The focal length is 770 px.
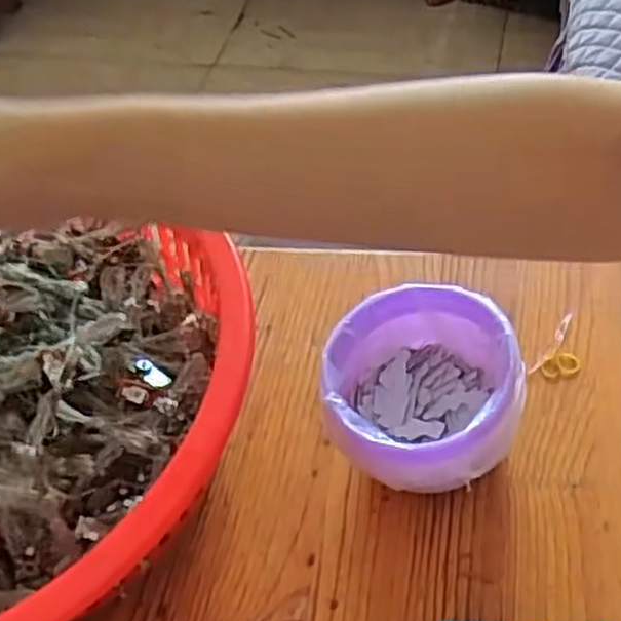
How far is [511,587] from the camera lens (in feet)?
1.378

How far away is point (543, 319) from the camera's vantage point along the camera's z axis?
1.727 ft

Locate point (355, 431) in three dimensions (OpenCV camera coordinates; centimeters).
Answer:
(2.6, 6.5, 41.0)

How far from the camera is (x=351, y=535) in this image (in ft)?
1.519

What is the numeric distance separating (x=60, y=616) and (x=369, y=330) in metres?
0.214

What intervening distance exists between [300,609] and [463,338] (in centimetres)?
18.5

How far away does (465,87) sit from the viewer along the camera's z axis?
0.288 metres

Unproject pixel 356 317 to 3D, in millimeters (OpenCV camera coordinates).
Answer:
(29, 5, 452)

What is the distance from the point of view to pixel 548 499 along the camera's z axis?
17.57 inches

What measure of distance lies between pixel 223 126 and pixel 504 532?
288mm

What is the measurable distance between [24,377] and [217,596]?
16.3 centimetres

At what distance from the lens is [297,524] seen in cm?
46.9

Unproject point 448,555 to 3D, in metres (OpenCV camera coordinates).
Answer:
(0.082, 0.147, 0.442)

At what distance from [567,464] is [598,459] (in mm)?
21

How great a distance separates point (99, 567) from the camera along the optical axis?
0.369 m

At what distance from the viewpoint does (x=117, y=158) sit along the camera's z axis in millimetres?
293

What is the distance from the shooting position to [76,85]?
1760mm
